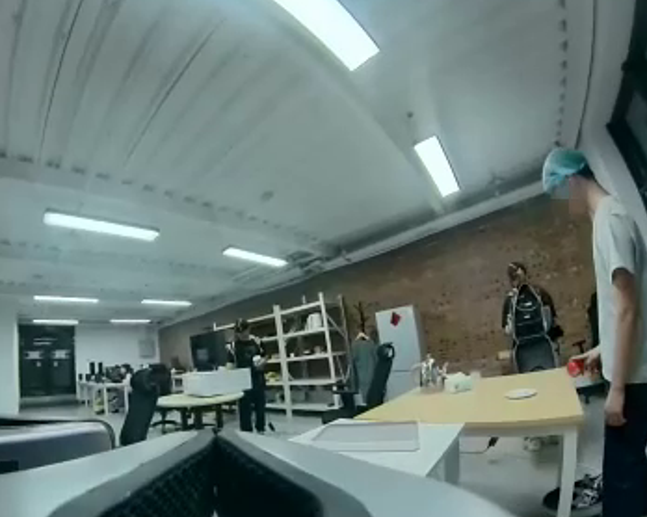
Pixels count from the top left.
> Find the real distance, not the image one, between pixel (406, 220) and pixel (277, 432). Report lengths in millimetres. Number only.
3780
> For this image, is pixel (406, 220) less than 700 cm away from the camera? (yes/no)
yes
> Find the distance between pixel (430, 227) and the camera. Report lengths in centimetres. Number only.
416.9
